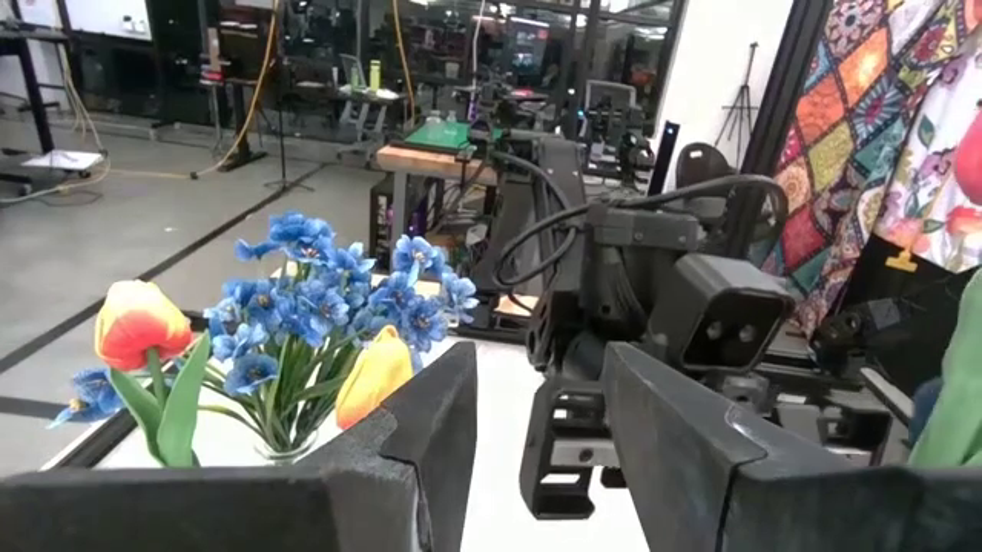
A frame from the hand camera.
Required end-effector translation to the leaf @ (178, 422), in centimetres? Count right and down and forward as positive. [-16.2, +8.8, +10.1]
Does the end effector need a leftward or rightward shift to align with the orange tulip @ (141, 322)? left
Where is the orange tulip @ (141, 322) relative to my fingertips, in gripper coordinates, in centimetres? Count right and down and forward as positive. [-16.9, +3.8, +10.4]
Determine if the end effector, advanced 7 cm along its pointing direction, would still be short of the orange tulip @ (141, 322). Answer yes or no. yes
